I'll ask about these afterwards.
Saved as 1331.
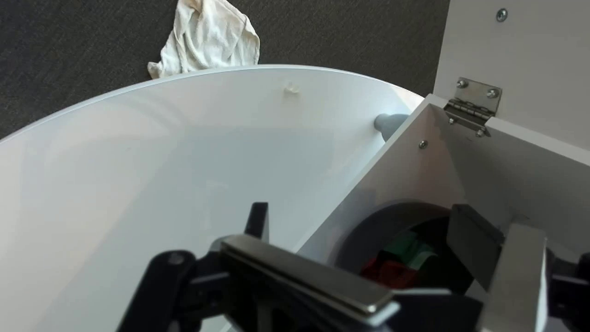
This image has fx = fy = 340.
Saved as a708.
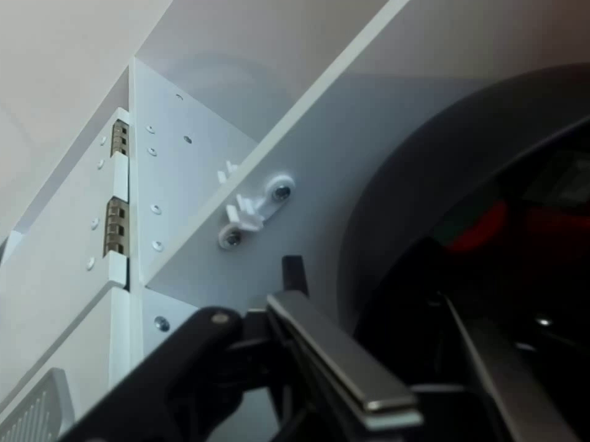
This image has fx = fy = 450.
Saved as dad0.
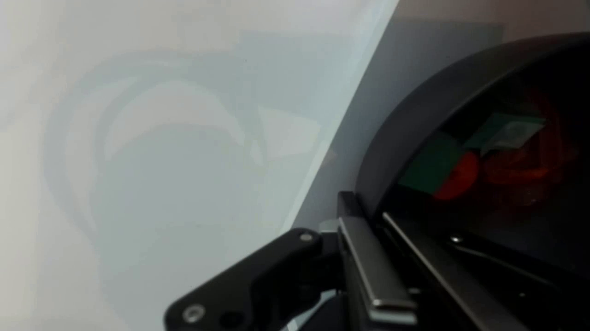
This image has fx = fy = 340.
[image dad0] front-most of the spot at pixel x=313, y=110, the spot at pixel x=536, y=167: The spot at pixel x=536, y=167
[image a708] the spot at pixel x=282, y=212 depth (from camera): 19 cm
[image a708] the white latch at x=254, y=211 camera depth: 18 cm
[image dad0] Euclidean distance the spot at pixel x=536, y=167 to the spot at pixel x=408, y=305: 16 cm
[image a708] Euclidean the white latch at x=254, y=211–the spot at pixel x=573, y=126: 11 cm
